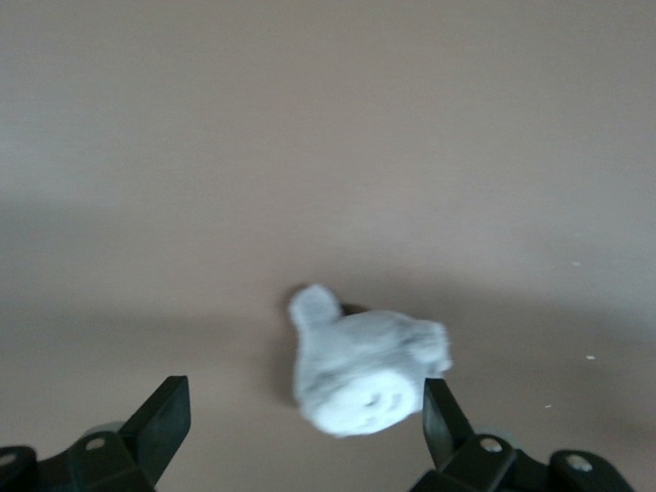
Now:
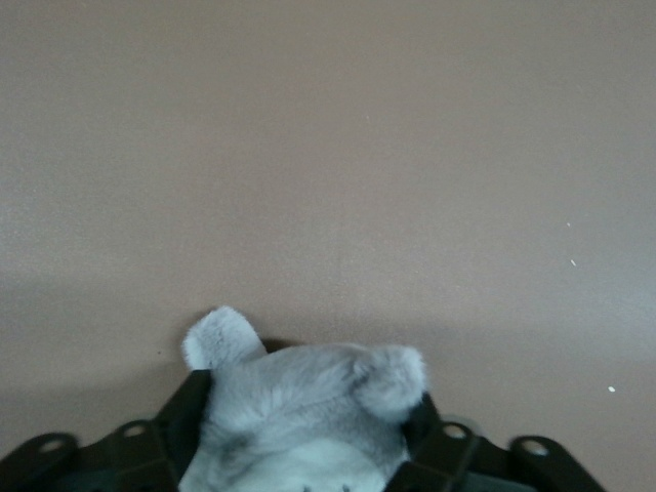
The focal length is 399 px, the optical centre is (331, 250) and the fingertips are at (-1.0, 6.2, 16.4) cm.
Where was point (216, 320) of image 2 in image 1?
[312, 295]
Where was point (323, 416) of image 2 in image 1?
[384, 359]
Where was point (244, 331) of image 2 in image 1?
[331, 302]
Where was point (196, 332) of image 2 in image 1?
[297, 302]
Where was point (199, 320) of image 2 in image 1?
[298, 293]
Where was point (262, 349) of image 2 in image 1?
[342, 311]
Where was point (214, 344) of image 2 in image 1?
[311, 312]
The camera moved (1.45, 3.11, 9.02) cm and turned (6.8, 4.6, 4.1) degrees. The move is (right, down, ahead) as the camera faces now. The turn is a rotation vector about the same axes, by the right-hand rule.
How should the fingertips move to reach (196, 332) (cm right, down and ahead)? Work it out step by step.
Match in image 1: (297, 302)
Lens distortion: small
Corrected for the turn = (297, 302) rotated by (-6.8, -4.6, -4.1) degrees = (269, 355)
Disparity in x = 269 - 196 = 73 px
Pixels from centre = 269 - 331 = -62 px
Depth = (focal length × move right - pixels from centre × move ahead) / disparity = (399 × 1.45 - (-62) × 9.02) / 73 = (578.55 - (-559.24)) / 73 = 1137.79 / 73 = 15.6 cm
Right of the camera = (x - centre x) × depth / focal length = (196 - 331) × 15.6 / 399 = -5.3 cm
Down from the camera = (y - centre y) × depth / focal length = (332 - 250) × 15.6 / 399 = 3.2 cm
Offset = (right, down, depth) - fingertips = (-5.3, 3.2, 15.6) - (-1.0, 6.2, 16.4) = (-4.3, -3.0, -0.8) cm
Between the fingers? no
